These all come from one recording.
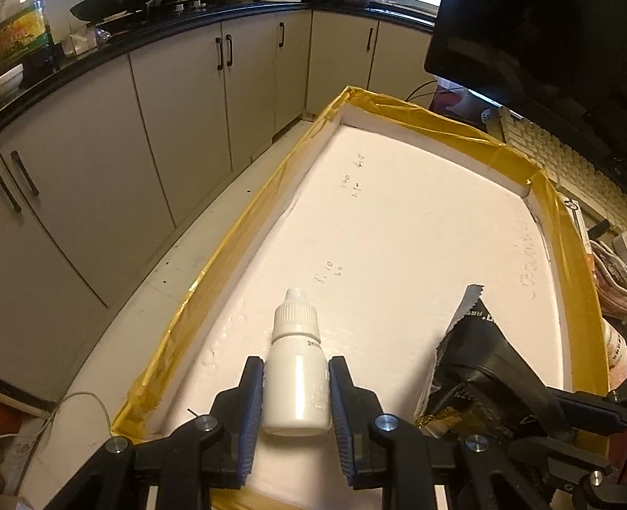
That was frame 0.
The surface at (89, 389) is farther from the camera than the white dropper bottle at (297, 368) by fifty-nine centimetres.
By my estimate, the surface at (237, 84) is one hundred centimetres from the camera.
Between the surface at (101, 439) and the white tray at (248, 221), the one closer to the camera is the white tray at (248, 221).
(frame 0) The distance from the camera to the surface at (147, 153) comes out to seventy-five centimetres.
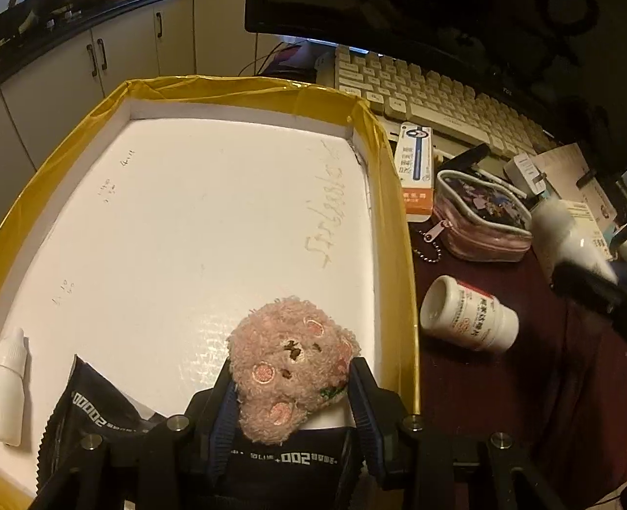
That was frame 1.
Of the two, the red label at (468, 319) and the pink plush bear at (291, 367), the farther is the red label.
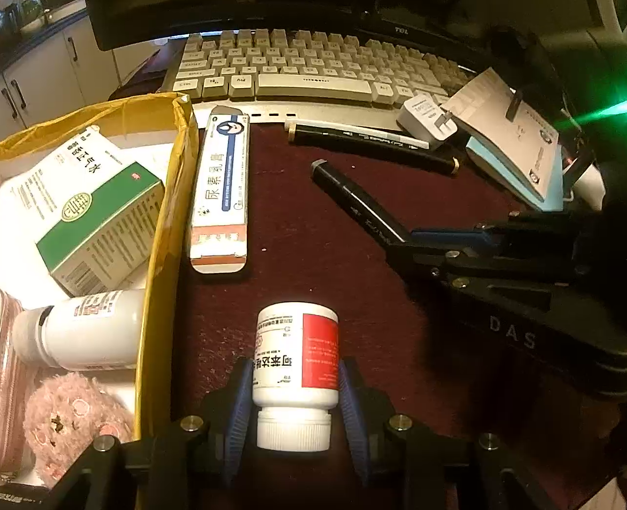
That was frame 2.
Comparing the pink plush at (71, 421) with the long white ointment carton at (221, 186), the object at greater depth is the long white ointment carton.
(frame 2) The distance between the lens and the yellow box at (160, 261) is eleven centimetres.
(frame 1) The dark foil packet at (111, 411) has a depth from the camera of eight centimetres.
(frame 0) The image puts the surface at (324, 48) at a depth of one hundred thirty-four centimetres.
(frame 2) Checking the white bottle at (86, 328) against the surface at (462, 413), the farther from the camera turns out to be the surface at (462, 413).
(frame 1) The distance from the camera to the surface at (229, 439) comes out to eight centimetres.
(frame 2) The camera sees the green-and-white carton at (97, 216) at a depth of eleven centimetres.
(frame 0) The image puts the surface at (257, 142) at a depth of one hundred thirty-six centimetres.
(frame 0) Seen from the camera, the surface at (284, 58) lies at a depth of one hundred twenty-one centimetres.
